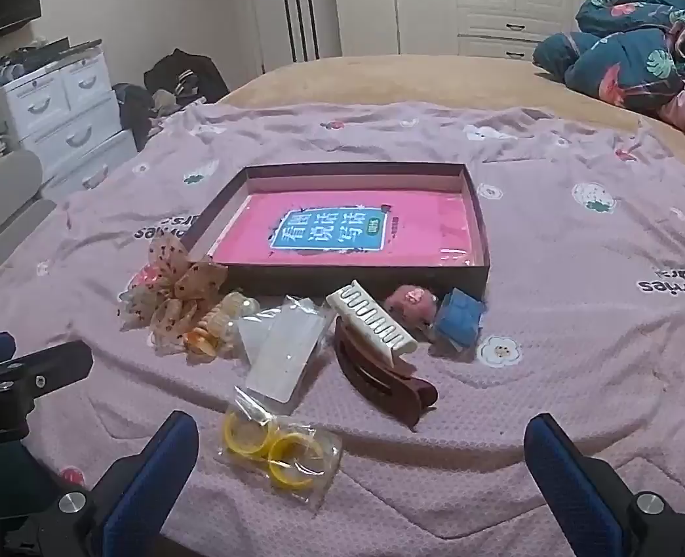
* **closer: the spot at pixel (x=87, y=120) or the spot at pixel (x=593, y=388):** spot at pixel (x=593, y=388)
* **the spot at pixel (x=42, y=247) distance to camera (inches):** 20.4
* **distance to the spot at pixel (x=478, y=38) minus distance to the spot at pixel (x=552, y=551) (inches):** 82.1
